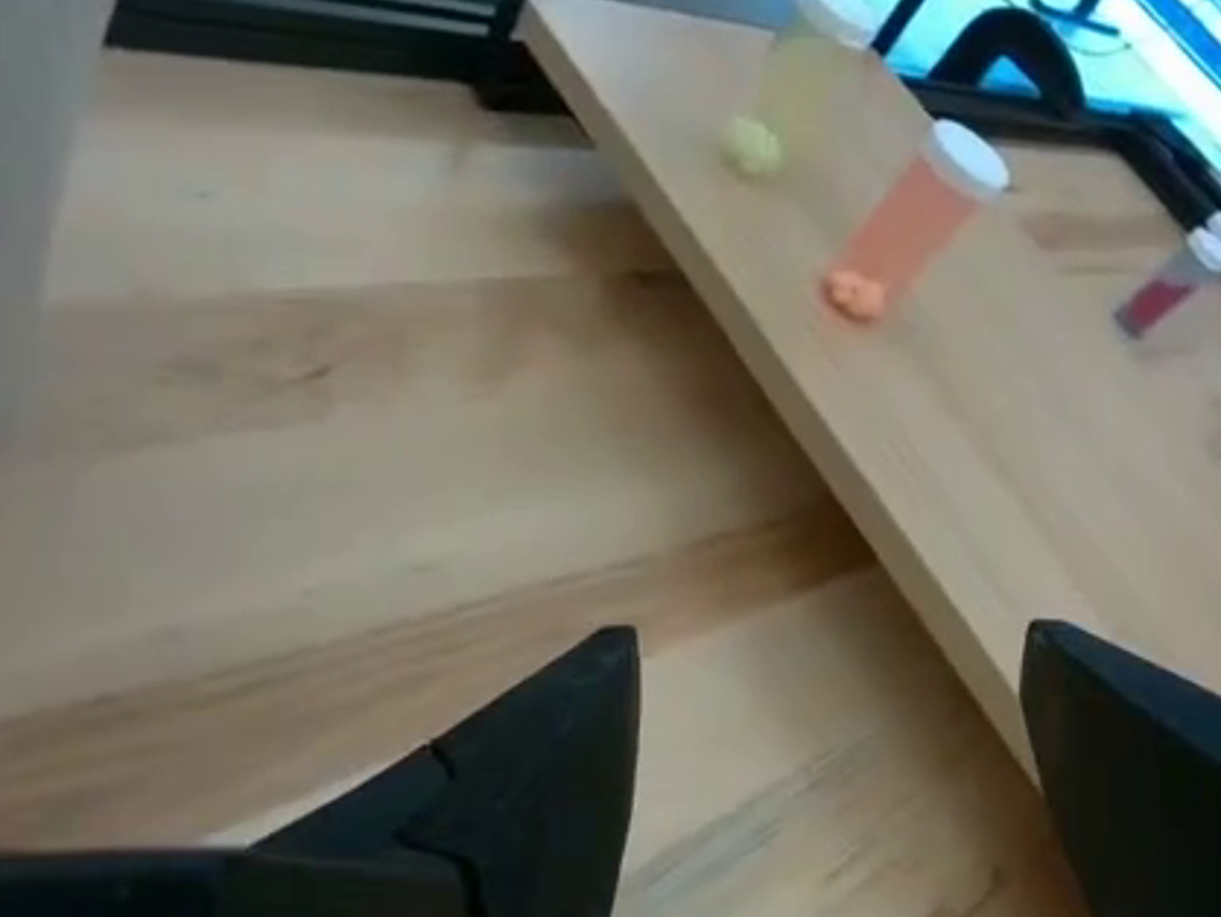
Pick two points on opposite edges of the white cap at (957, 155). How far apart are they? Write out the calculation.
Actual span ≈ 2.5 cm
Edges: (930, 135), (1003, 189)
Span in pixels = √((1003 - 930)² + (189 - 135)²) = 91 px
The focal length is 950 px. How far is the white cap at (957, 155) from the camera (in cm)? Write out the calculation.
Depth = focal length × actual span / span in pixels = 950 × 2.5 / 91 = 26.1 cm
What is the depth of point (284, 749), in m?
0.192
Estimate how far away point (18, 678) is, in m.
0.176
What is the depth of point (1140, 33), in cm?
331.2
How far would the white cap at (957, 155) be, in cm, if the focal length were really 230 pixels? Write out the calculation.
Depth = focal length × actual span / span in pixels = 230 × 2.5 / 91 = 6.3 cm
